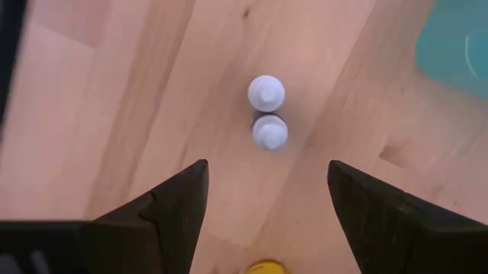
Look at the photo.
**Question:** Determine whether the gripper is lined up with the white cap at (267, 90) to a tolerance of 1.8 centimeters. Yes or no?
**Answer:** no

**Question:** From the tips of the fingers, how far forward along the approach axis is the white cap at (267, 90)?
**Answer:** about 0.7 inches

